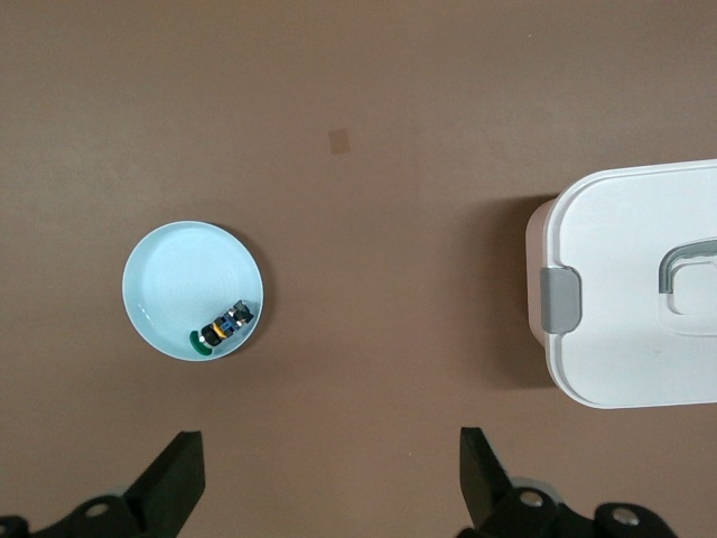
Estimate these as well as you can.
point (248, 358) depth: 59 centimetres.
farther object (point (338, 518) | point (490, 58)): Point (338, 518).
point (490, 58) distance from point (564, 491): 59 centimetres.
